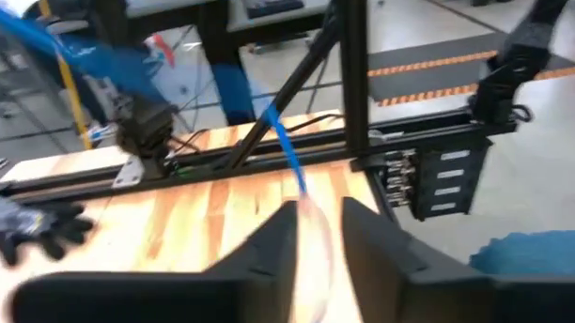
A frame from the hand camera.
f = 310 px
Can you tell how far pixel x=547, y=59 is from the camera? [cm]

About 42 centimetres from the camera.

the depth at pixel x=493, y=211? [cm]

Somewhere near 125 centimetres.

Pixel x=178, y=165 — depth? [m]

0.59 metres.

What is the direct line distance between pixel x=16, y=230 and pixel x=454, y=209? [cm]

My estimate is 81 centimetres.

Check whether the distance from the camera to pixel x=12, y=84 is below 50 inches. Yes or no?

no

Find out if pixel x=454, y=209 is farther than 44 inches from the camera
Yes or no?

no

